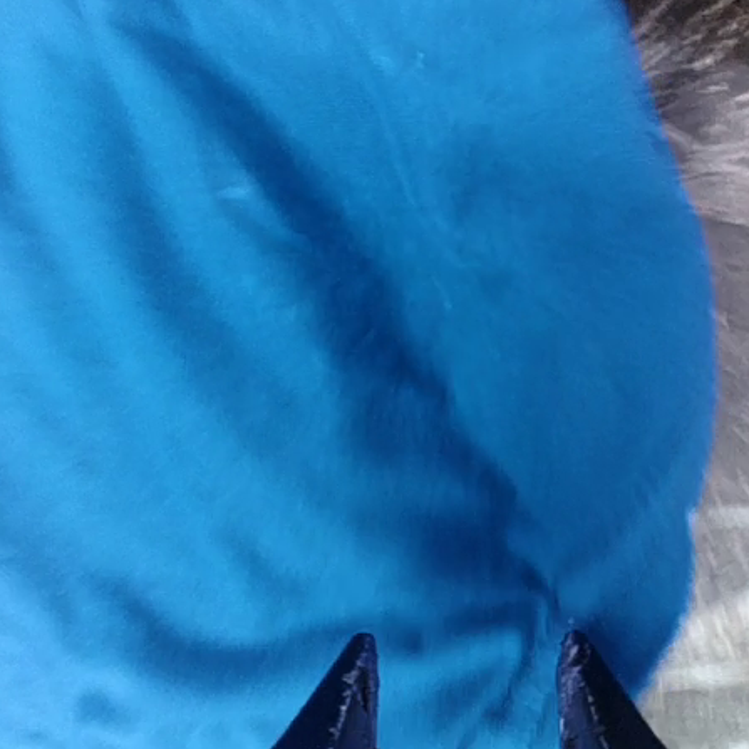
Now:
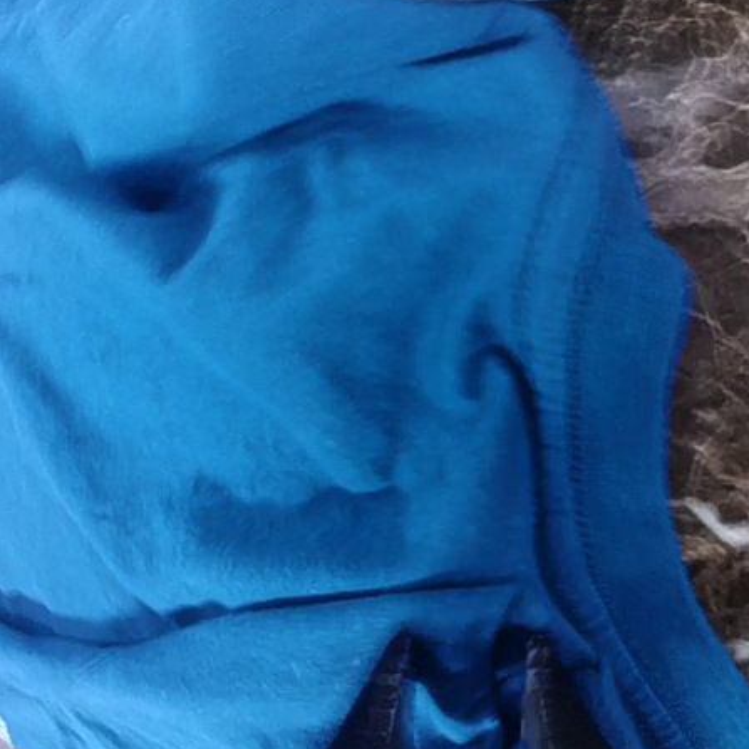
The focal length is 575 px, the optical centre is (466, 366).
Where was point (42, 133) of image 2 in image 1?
out of view
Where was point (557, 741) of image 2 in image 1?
on the gripper
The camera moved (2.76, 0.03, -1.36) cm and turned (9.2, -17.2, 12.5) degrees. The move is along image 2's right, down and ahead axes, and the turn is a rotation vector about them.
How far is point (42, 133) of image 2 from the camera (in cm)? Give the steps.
Same point in image 1: out of view, so can't triangulate
Depth by eye ~ 13.5 cm
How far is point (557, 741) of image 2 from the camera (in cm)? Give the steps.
Same point in image 1: it moves with the camera, so can't triangulate
Depth by eye ~ 6.5 cm
